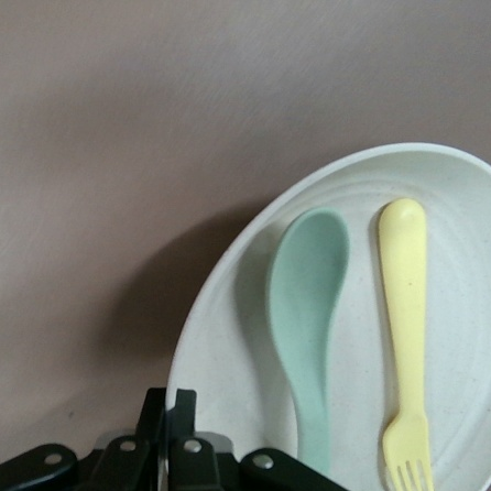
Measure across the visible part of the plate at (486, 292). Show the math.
Actual span ≈ 15.2 cm
Opposite edges: (331, 432), (444, 147)
Span in the image = sqrt((444 - 331)^2 + (432 - 147)^2) = 307 px
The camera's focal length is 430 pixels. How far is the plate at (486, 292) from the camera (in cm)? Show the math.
Depth = focal length * actual span / span in the image = 430 * 15.2 / 307 = 21.3 cm
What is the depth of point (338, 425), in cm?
22.9
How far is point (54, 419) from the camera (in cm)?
18.7
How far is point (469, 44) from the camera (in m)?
0.212
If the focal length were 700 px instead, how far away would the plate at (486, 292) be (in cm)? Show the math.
Depth = focal length * actual span / span in the image = 700 * 15.2 / 307 = 34.7 cm
